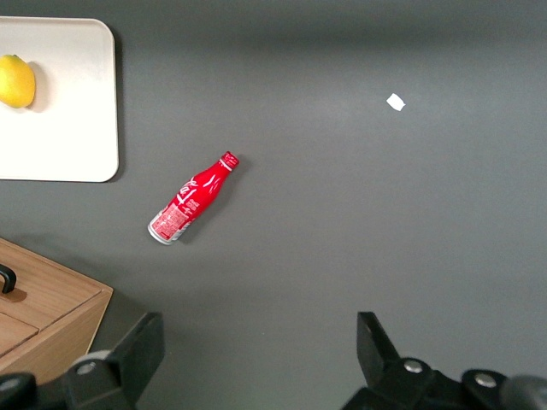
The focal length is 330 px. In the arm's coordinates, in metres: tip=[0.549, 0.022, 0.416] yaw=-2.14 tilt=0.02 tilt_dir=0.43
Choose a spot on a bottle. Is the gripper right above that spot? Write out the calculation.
Bottle: at (198, 192)
Where the gripper would land: (276, 206)
Offset right in the picture ≈ -0.122 m
Offset up in the picture ≈ 0.033 m
Picture right, in the arm's axes = (cos(yaw), sin(yaw)) = (cos(-2.14), sin(-2.14)) = (-0.539, -0.842)
Picture up, in the arm's axes = (-sin(yaw), cos(yaw)) = (0.842, -0.539)
Move = offset right × picture right + offset up × picture up = -0.122 × (-0.539, -0.842) + 0.033 × (0.842, -0.539) = (0.094, 0.085) m
New position = tip + move = (0.549, 0.022) + (0.094, 0.085) = (0.643, 0.107) m
Length of the move = √(0.094² + 0.085²) = 0.127 m
Lined up (within 0.02 m)? 0.127 ≥ 0.02, so no
